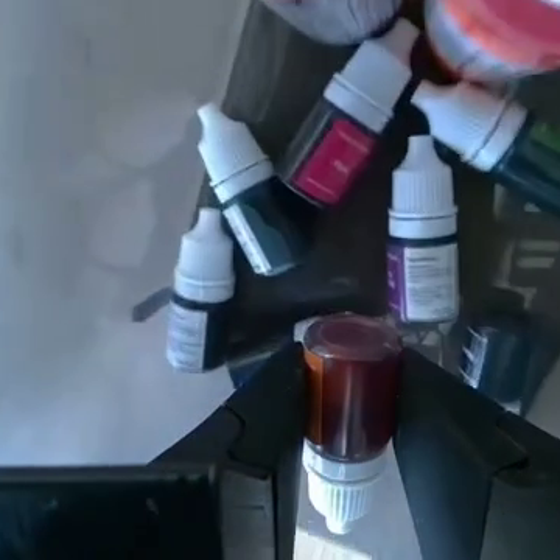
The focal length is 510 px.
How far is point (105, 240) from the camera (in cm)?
17.0
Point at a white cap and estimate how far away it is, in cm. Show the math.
Location: (203, 274)
Edges: (204, 209), (204, 301)
Apparent span = 301 - 209 = 92 px
True span ≈ 2.7 cm
Distance from the camera = focal length × true span / apparent span = 510 × 2.7 / 92 = 15.0 cm
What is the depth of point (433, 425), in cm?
8.0
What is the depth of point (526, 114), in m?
0.12
